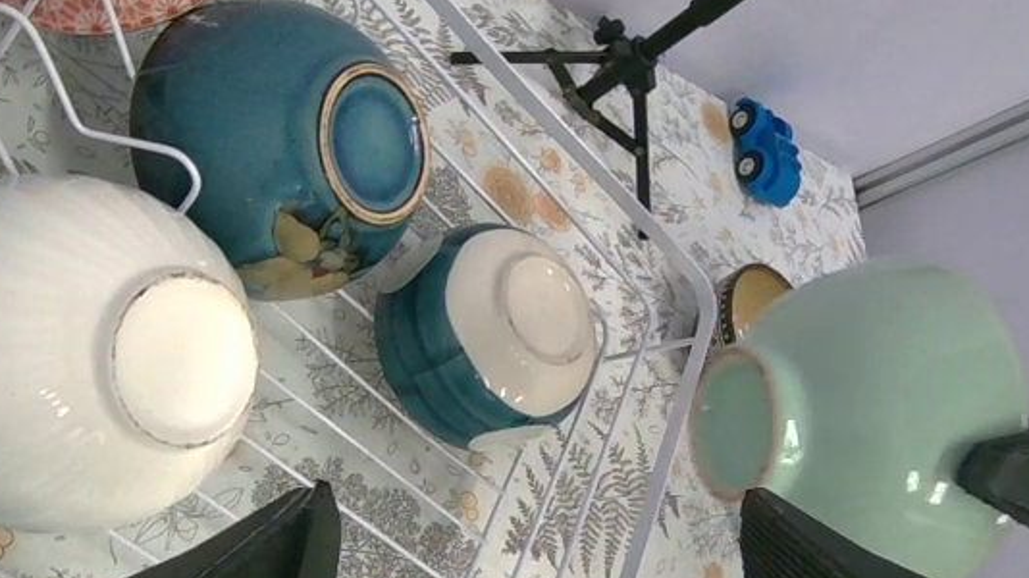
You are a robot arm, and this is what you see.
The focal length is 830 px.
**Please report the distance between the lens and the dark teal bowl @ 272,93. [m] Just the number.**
0.291

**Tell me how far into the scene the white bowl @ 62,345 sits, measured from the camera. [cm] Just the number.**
22.5

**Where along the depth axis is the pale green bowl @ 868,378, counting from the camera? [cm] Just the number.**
24.5

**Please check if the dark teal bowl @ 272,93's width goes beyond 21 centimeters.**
Nope.

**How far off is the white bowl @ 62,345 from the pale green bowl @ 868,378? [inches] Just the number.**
9.0

